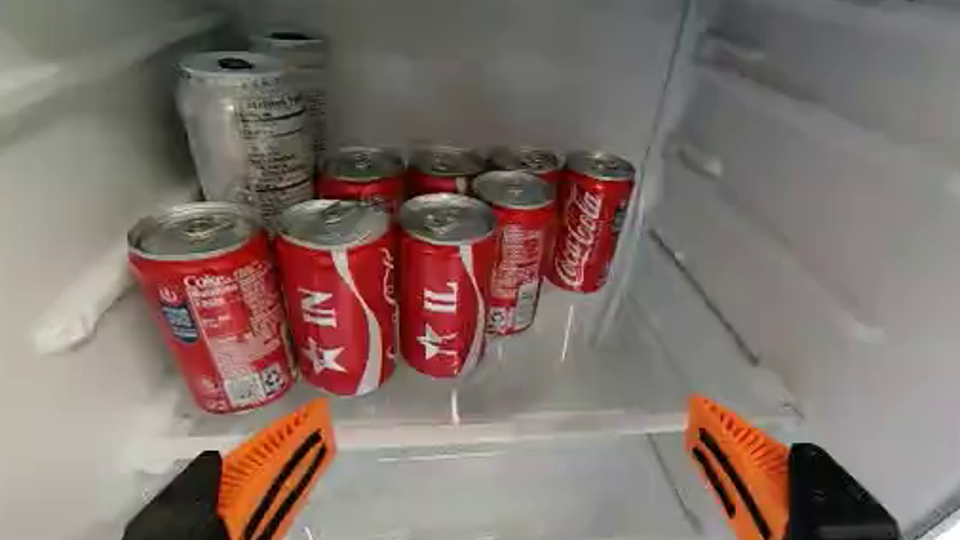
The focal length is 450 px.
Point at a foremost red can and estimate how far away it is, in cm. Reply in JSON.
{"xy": [198, 253], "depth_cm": 19.6}
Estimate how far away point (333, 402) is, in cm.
26.8
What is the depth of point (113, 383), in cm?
22.0
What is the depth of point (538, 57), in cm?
38.7
